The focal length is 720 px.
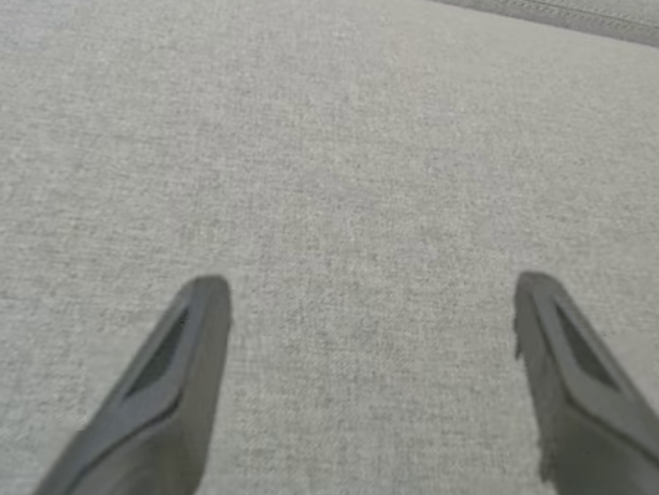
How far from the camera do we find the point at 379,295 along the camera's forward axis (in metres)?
0.19

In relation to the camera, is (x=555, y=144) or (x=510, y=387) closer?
(x=510, y=387)

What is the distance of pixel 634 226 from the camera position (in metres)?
0.23

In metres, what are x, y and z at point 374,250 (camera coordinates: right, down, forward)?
(0.013, 0.001, 0.204)

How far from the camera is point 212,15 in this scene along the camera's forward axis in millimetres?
300

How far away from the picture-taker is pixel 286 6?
0.33 m

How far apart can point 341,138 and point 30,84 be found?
0.10 metres

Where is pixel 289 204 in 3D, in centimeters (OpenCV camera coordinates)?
(-1.1, -1.3, 21.1)

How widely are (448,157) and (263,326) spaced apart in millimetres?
102

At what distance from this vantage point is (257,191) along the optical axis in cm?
21.3

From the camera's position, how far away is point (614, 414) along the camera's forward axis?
0.252 feet

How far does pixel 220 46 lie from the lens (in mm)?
277

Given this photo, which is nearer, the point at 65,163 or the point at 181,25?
the point at 65,163

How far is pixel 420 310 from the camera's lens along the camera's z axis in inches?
7.48

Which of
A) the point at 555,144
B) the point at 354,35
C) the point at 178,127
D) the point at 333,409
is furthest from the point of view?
the point at 354,35

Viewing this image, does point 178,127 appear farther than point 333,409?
Yes

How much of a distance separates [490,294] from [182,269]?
8.4 centimetres

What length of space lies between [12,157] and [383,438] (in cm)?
12.9

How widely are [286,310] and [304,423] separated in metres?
0.03

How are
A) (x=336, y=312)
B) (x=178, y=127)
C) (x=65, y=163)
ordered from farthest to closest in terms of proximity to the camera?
(x=178, y=127)
(x=65, y=163)
(x=336, y=312)

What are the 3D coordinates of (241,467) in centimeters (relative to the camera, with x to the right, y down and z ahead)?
(-1.8, 4.6, 15.1)

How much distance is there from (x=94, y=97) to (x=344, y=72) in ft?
0.31

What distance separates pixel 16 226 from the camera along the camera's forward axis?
0.19 meters
